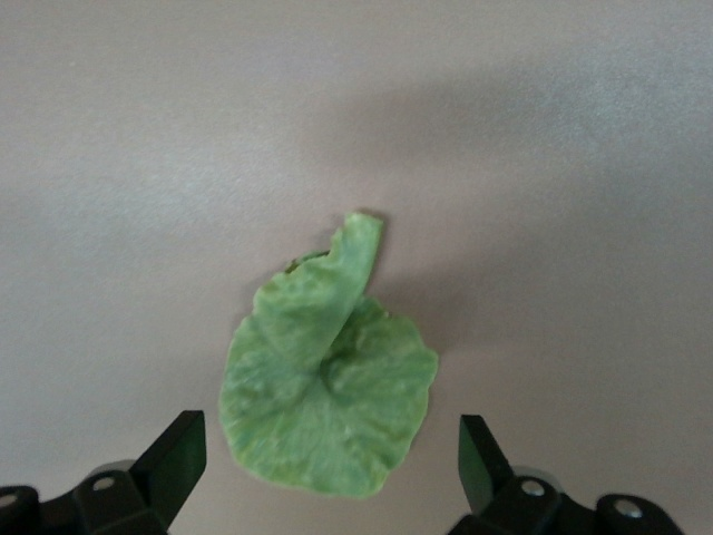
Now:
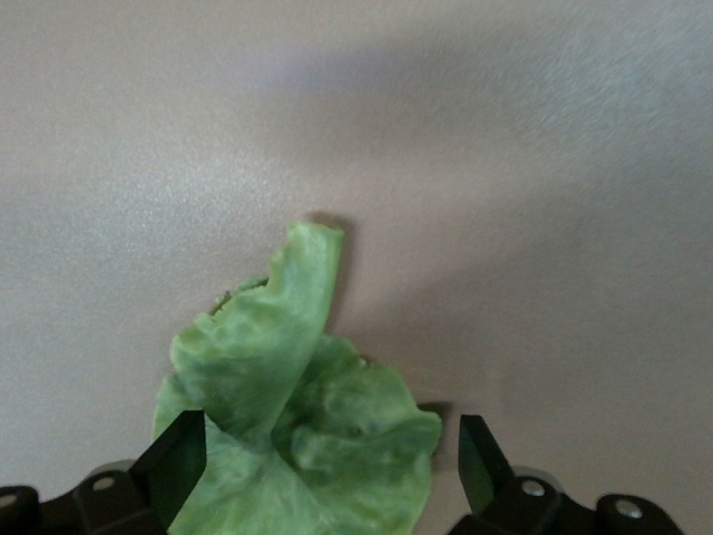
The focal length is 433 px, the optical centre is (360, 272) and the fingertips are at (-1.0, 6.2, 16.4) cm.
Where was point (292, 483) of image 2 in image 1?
[326, 402]
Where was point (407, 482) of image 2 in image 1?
[410, 406]
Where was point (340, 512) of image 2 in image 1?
[360, 426]
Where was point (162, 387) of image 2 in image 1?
[240, 325]
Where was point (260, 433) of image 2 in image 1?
[310, 362]
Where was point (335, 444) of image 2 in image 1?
[361, 374]
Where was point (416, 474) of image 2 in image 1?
[417, 400]
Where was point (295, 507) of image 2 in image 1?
[327, 421]
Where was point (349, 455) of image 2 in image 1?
[370, 383]
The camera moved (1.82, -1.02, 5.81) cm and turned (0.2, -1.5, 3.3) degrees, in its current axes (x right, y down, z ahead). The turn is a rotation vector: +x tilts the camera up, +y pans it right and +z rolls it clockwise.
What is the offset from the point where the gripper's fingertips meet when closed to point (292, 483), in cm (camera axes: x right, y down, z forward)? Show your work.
Match in image 1: (326, 402)
Lens distortion: small
Corrected for the turn = (326, 402) rotated by (-0.2, 1.5, -3.3) degrees = (345, 405)
Shift in y = 405 - 483 = -78 px
Pixels from centre = 405 - 272 = 133 px
Depth = (focal length * move down - pixels from centre * move ahead) / shift = (433 * (-1.02) - 133 * 5.81) / (-78) = (-441.66 - 772.73) / (-78) = -1214.39 / (-78) = 15.6 cm
Right of the camera = (x - centre x) * depth / focal length = (292 - 360) * 15.6 / 433 = -2.4 cm
Down from the camera = (y - centre y) * depth / focal length = (483 - 272) * 15.6 / 433 = 7.6 cm
From the fingertips = (right, down, depth) - fingertips = (-2.4, 7.6, 15.6) - (-1.0, 6.2, 16.4) = (-1.4, 1.4, -0.8) cm
If I closed now, would that point be between the fingertips? maybe
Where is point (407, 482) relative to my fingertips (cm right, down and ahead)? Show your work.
Match in image 1: (410, 406)
Lens distortion: small
Corrected for the turn = (410, 406) rotated by (-0.2, 1.5, -3.3) degrees = (429, 405)
Shift in y = 405 - 482 = -77 px
Pixels from centre = 405 - 272 = 133 px
Depth = (focal length * move down - pixels from centre * move ahead) / shift = (433 * (-1.02) - 133 * 5.81) / (-77) = (-441.66 - 772.73) / (-77) = -1214.39 / (-77) = 15.8 cm
Right of the camera = (x - centre x) * depth / focal length = (407 - 360) * 15.8 / 433 = 1.7 cm
Down from the camera = (y - centre y) * depth / focal length = (482 - 272) * 15.8 / 433 = 7.7 cm
From the fingertips = (right, down, depth) - fingertips = (1.7, 7.7, 15.8) - (-1.0, 6.2, 16.4) = (2.7, 1.5, -0.6) cm
If I closed now, would that point be between the fingertips? maybe
